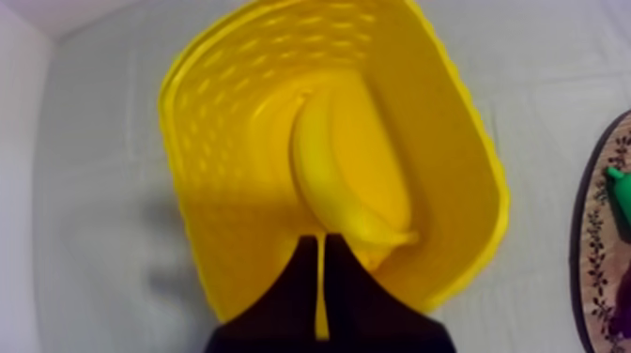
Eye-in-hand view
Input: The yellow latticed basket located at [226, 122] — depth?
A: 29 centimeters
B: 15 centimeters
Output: A: 29 centimeters
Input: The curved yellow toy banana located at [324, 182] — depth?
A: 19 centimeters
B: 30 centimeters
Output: B: 30 centimeters
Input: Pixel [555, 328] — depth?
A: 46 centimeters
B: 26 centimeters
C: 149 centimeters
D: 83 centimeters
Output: B: 26 centimeters
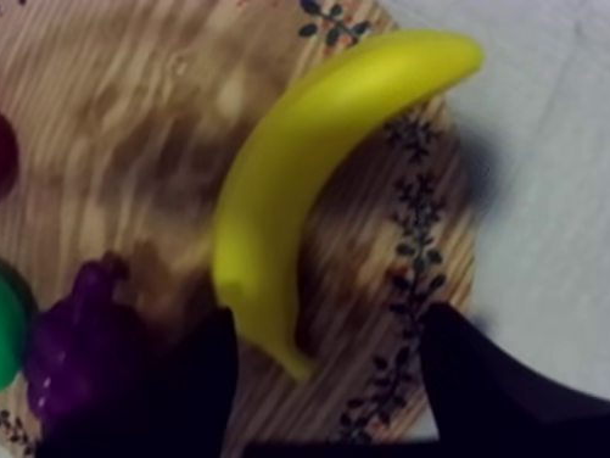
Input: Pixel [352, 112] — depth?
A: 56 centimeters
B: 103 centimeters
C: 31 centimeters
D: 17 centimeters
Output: D: 17 centimeters
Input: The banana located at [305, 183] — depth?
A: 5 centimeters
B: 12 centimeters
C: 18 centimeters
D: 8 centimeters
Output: C: 18 centimeters
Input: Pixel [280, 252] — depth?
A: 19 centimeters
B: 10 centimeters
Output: A: 19 centimeters
